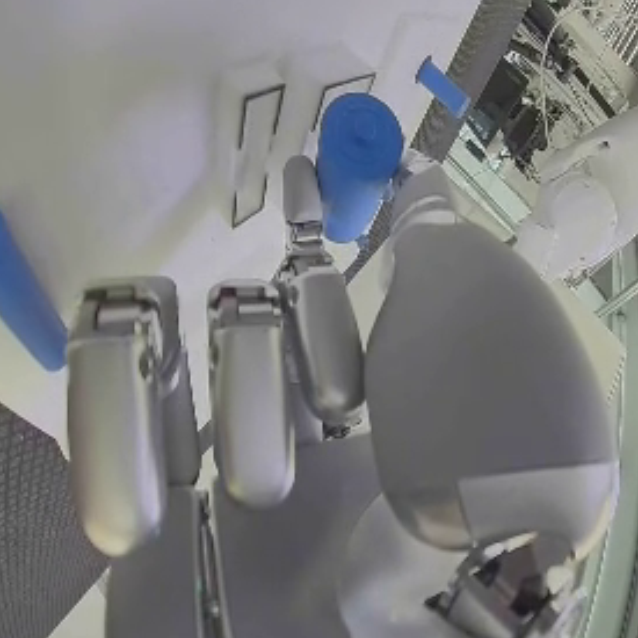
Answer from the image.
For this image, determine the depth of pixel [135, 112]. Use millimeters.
Pixel [135, 112] sits about 78 mm away.
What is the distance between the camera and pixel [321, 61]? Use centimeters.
Roughly 11.6 cm from the viewpoint.
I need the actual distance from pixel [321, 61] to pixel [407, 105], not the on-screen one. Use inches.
It comes to 5.9 in.
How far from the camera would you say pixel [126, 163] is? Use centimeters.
8.7 cm, roughly.
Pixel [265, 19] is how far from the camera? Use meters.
Roughly 0.088 m.
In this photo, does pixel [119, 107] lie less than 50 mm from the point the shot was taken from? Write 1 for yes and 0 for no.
0
